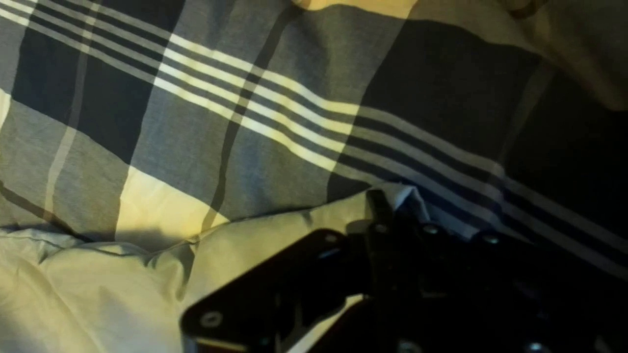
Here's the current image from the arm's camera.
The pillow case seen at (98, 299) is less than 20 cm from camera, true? No
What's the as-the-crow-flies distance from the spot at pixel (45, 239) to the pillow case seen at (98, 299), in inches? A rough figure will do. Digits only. 3
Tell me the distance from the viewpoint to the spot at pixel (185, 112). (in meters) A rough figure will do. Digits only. 0.25
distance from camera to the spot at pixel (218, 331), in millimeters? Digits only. 82
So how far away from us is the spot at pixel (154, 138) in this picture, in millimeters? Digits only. 257
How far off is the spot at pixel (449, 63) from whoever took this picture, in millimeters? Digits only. 188
